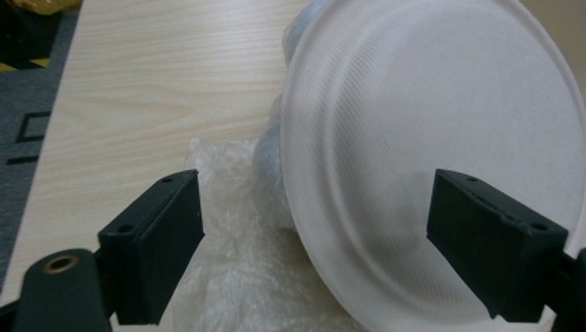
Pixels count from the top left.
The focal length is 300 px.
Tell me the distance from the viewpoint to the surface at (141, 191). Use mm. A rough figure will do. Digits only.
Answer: 159
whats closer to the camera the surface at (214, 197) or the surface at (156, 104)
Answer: surface at (214, 197)
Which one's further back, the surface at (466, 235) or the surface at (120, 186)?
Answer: surface at (120, 186)
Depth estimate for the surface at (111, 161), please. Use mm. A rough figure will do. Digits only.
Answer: 167
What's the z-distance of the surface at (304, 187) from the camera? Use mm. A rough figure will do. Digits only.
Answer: 110
